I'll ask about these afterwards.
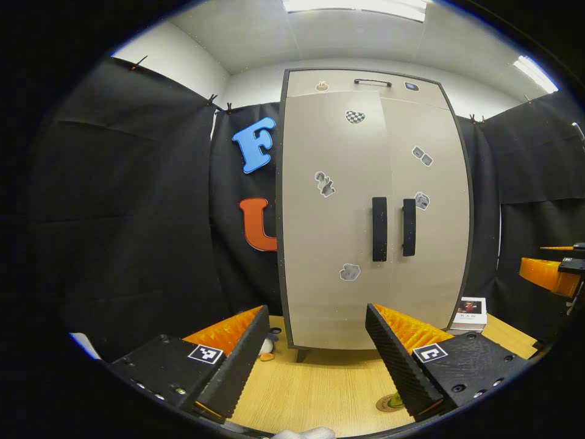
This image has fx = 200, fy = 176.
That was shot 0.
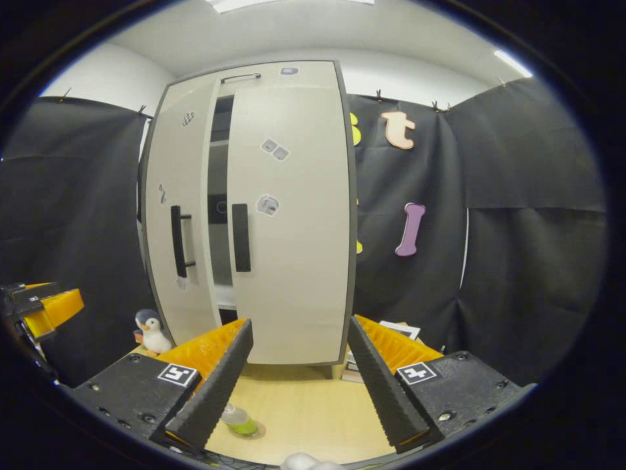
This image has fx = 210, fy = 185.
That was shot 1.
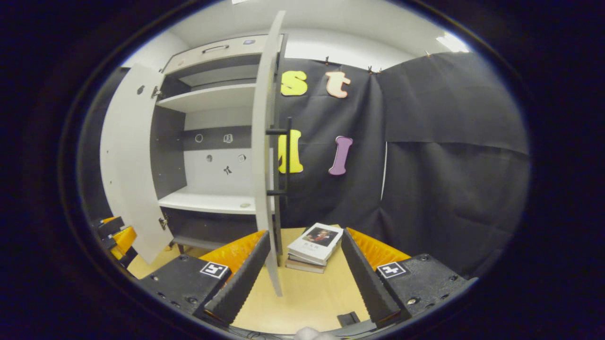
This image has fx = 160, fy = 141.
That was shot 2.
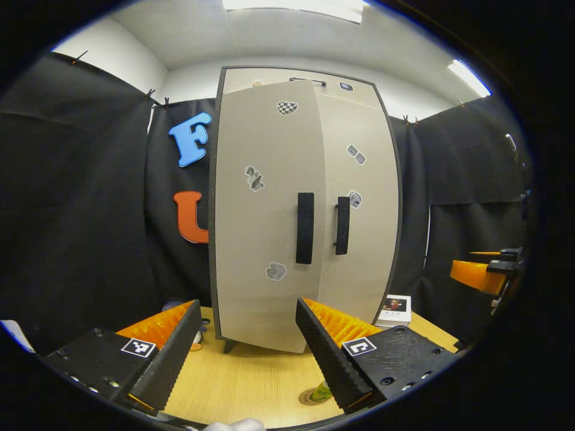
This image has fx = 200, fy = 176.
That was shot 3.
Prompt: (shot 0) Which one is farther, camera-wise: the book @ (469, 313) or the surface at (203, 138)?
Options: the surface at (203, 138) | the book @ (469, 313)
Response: the surface at (203, 138)

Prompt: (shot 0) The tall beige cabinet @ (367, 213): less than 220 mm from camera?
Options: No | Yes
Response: No

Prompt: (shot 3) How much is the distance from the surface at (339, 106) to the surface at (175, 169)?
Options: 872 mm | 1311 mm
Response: 872 mm

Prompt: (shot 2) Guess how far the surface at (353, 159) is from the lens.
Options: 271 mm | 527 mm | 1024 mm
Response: 1024 mm

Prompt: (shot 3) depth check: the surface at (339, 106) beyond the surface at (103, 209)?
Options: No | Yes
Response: No

